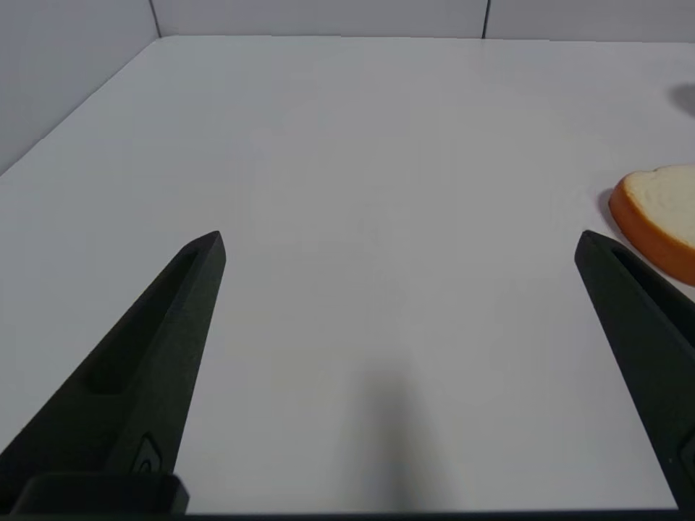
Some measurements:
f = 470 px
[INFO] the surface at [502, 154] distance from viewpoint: 357 millimetres
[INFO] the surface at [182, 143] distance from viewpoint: 384 millimetres
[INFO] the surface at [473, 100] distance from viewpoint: 438 millimetres
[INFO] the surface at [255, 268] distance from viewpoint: 266 millimetres
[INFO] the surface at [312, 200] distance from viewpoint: 315 millimetres
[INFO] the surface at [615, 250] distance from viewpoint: 106 millimetres
